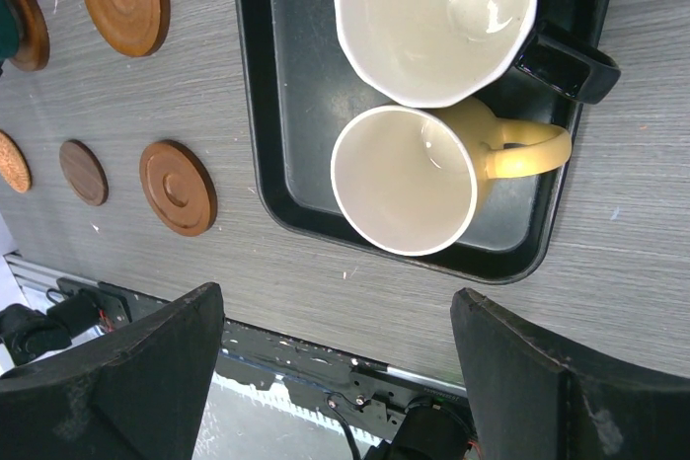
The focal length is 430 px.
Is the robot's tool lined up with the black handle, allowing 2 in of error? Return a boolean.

false

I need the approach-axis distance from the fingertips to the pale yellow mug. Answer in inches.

5.7 in

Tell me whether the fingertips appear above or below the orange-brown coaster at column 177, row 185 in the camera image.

below

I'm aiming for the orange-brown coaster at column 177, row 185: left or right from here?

left

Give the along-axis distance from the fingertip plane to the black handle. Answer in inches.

3.0 in

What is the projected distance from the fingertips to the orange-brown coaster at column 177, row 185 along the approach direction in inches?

10.5 in

